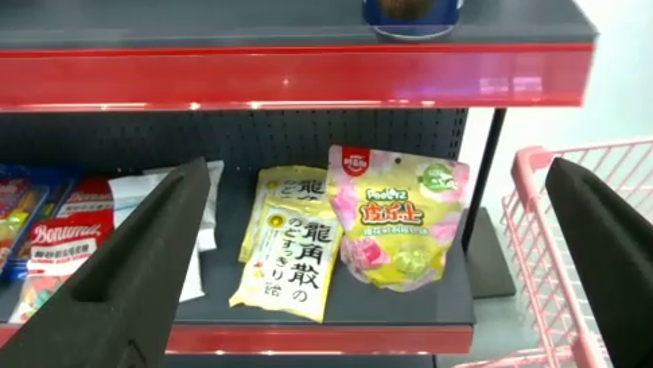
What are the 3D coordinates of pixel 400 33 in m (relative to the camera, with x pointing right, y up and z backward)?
(0.047, 0.095, -0.277)

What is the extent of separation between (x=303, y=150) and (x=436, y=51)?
1.590ft

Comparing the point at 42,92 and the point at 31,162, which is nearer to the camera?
the point at 42,92

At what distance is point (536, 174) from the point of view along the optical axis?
19.37 inches

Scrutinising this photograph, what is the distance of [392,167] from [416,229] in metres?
0.086

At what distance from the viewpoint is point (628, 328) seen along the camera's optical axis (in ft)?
0.289

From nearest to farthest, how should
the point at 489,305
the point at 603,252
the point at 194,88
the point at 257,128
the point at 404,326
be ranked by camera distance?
the point at 603,252 < the point at 194,88 < the point at 404,326 < the point at 257,128 < the point at 489,305

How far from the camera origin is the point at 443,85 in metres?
0.287

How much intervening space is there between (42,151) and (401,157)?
0.636m

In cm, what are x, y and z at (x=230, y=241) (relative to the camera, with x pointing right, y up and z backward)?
(-14.8, -9.1, -69.0)

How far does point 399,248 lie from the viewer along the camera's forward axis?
0.572 m

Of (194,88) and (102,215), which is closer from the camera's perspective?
(194,88)

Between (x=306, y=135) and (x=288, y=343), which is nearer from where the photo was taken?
(x=288, y=343)

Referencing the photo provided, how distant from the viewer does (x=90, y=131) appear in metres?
0.744

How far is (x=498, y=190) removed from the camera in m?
1.431

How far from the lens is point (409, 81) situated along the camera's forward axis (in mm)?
287

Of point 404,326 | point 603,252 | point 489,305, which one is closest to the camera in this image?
point 603,252

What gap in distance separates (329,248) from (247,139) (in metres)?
0.236

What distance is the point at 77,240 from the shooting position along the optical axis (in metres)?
0.653

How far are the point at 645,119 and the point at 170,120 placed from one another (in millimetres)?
1830

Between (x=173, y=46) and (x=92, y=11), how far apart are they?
8.8 cm

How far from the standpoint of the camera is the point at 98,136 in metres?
0.750

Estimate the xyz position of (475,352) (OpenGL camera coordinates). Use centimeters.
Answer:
(36.1, -40.7, -104.4)
